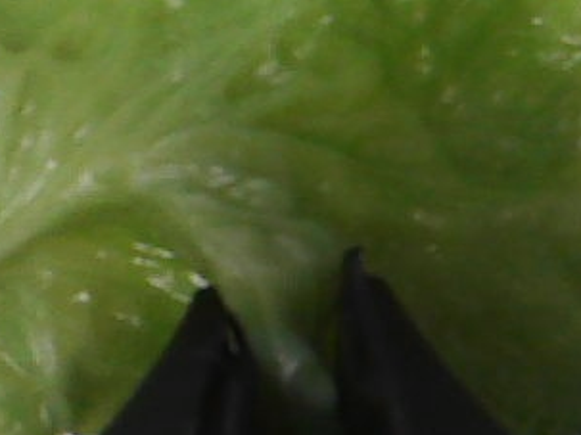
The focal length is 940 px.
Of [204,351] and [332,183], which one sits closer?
[204,351]

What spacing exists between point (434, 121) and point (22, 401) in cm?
6.3

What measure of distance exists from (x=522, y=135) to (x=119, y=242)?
0.185ft

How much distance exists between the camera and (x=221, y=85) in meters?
0.122

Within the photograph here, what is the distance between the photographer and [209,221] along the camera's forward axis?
109 millimetres

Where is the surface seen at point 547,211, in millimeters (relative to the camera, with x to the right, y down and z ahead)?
(34, -1, 126)

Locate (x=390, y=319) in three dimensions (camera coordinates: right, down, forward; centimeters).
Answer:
(1.1, 1.1, 10.3)

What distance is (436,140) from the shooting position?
12.6 cm

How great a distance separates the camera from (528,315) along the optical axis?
123 millimetres

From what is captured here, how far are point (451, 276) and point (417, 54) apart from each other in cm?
3.1

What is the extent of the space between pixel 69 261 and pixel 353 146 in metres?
0.039

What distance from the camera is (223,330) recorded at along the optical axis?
10.2 cm

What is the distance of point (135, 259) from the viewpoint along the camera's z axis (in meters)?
0.118

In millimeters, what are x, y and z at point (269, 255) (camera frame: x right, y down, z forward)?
(-2, 4, 106)

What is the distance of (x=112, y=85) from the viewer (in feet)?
0.407

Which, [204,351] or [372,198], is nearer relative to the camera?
[204,351]

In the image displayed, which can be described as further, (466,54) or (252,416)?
(466,54)

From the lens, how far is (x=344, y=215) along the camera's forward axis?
0.117 metres

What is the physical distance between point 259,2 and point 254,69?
0.012 metres

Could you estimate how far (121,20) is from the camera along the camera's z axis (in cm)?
12.9

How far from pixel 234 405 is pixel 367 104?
0.155 ft
